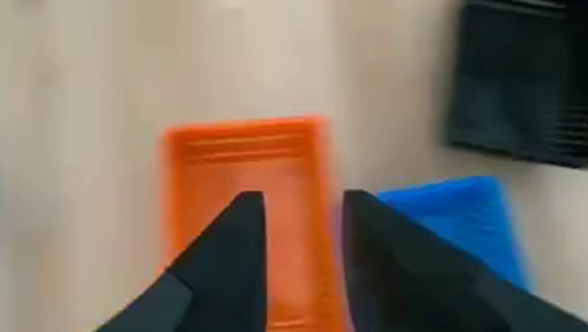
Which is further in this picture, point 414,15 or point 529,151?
point 414,15

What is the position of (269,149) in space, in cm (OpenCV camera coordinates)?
(-1.9, -1.3, 44.9)

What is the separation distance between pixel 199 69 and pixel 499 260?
10.75 inches

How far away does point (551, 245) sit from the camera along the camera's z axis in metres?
0.484

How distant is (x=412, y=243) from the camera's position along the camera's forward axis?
0.086 metres

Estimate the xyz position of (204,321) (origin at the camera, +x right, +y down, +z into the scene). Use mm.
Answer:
(-9, 16, 63)

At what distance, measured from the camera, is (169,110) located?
1.600 ft

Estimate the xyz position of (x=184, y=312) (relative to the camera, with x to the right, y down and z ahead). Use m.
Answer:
(-0.012, 0.015, 0.064)

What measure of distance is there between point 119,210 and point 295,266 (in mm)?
144

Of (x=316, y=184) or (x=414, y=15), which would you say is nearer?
(x=316, y=184)

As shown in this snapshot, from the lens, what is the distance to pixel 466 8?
1.647 ft

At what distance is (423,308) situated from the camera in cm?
7.2

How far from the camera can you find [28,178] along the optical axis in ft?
1.530

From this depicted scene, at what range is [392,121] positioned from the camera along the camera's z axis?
1.636 feet

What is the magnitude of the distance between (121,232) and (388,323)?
40.8 cm

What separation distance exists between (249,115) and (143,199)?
10.8cm

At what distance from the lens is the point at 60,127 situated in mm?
478

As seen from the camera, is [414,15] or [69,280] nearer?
[69,280]

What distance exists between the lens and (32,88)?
48.4 centimetres

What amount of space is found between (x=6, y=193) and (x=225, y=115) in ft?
0.609

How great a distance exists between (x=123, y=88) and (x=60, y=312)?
18.3 centimetres
